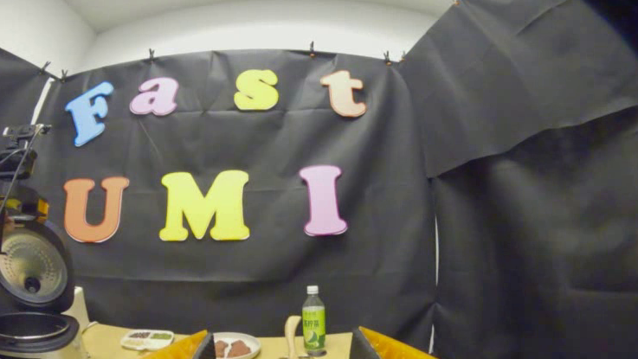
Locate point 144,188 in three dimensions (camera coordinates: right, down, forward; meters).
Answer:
(-0.698, 0.014, 0.960)

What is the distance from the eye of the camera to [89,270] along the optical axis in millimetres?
748

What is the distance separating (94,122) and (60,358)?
1.17 metres

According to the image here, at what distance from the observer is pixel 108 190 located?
89.6 cm

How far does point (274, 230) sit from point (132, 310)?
0.68 m

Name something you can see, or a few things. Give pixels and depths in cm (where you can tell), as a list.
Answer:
- small tray (147, 338): 57.4 cm
- rice cooker (35, 346)
- plate (235, 348): 59.8 cm
- green bottle (313, 322): 63.1 cm

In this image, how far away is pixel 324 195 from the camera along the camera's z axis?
1.08m

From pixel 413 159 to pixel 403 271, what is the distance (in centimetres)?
52.9

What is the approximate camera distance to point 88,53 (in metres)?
1.46

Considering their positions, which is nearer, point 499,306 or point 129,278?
point 499,306

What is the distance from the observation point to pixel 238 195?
105.5 centimetres

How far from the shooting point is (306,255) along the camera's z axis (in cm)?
100.1

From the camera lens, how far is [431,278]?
99.4 centimetres

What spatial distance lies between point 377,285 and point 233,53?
1.36 m

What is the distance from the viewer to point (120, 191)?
36.08 inches

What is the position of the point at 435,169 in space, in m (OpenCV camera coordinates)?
(0.490, -0.066, 1.091)

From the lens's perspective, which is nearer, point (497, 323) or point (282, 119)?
point (497, 323)
